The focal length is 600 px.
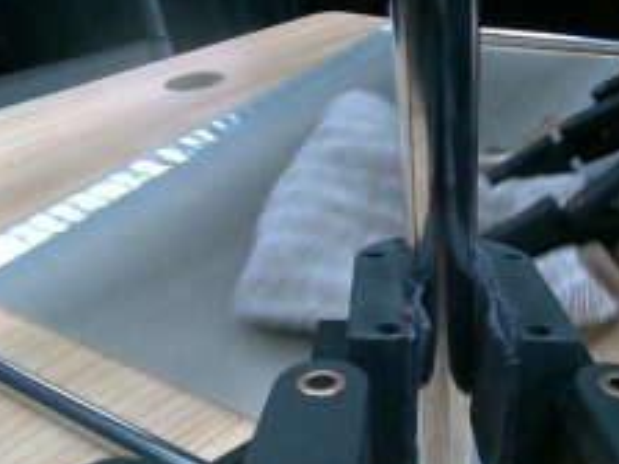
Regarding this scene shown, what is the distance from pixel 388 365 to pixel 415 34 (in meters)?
0.042

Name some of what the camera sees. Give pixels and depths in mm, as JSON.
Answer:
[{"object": "upright post", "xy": [432, 133], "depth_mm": 79}]

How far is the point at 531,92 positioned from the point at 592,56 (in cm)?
10.1

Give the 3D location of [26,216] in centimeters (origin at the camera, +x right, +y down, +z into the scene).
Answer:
(-15.4, -0.8, 34.9)

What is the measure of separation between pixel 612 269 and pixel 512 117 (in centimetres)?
21.4

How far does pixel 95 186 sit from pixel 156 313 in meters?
0.144

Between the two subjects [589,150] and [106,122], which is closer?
[589,150]

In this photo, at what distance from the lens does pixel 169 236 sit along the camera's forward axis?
0.312 m

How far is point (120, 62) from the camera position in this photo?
5.755 feet

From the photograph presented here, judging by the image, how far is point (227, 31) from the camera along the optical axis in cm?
229.4

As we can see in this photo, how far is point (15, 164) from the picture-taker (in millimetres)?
417

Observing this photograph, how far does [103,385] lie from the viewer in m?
0.226

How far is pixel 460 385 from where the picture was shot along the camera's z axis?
9.2 centimetres

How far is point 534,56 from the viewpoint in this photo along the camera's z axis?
19.25 inches

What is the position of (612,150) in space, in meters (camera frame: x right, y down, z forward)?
(0.127, -0.034, 0.239)

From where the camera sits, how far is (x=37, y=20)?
5.712ft

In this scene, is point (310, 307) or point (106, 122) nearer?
point (310, 307)

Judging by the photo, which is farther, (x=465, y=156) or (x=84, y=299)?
(x=84, y=299)
